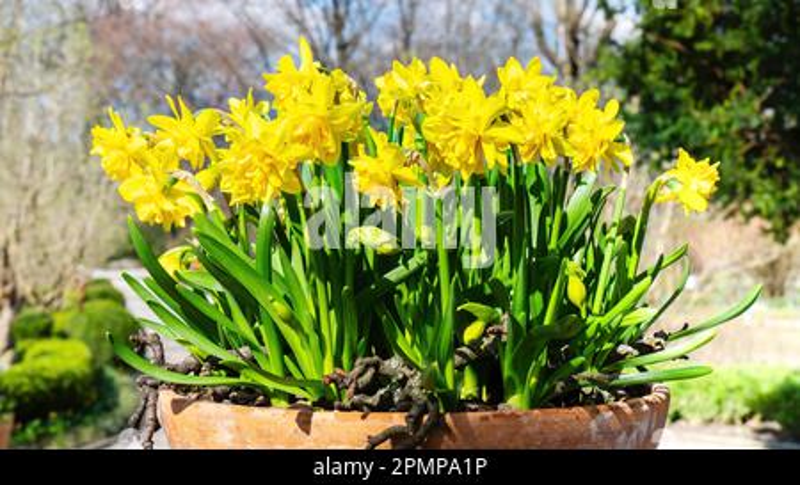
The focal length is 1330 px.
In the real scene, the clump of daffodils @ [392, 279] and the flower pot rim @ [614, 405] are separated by eighteen centimetres, point to point.
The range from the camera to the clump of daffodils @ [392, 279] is ninety-two centimetres.
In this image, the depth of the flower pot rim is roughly ninety-three centimetres.
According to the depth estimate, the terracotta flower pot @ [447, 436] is eighty-eight centimetres from the camera.
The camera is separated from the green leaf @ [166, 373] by ninety-four centimetres.
